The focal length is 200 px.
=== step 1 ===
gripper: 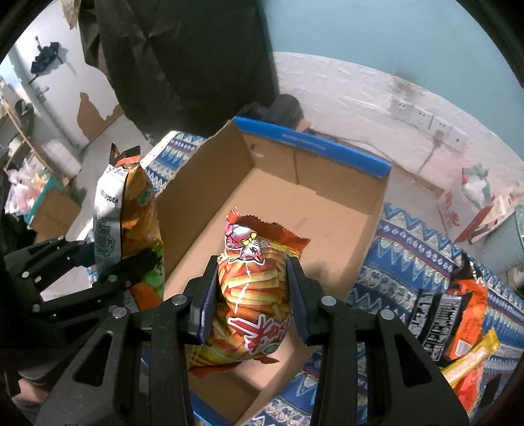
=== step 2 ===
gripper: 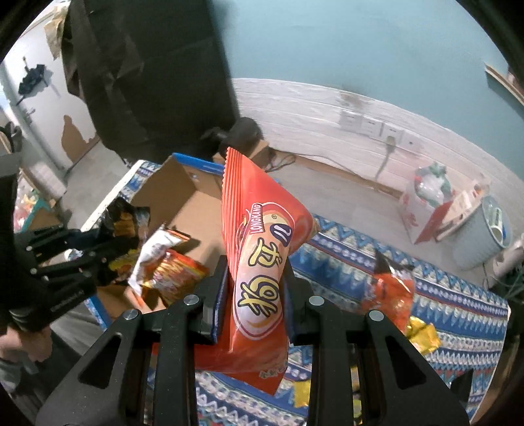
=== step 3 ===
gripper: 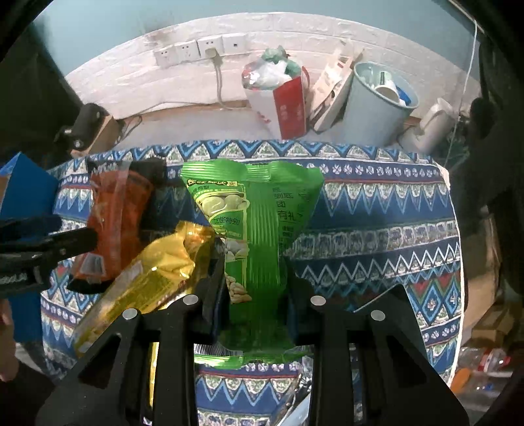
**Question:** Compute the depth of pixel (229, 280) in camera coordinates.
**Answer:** 8.2 centimetres

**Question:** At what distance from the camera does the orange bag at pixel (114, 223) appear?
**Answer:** 14.9 centimetres

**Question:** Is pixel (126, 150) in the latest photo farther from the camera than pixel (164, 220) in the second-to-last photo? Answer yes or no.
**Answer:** no

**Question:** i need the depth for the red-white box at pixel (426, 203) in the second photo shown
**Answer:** 47.2 centimetres

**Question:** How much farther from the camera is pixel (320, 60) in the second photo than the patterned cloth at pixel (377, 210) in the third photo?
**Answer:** 33.4 centimetres

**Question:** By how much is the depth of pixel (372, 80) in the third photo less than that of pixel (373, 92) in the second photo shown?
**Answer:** 7.4 centimetres

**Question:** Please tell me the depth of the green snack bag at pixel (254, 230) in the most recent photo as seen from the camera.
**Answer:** 8.5 centimetres

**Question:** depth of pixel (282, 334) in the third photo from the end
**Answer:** 9.6 centimetres

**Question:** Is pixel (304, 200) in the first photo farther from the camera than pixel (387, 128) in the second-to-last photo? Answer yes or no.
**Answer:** no

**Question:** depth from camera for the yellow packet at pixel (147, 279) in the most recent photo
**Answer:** 13.1 centimetres

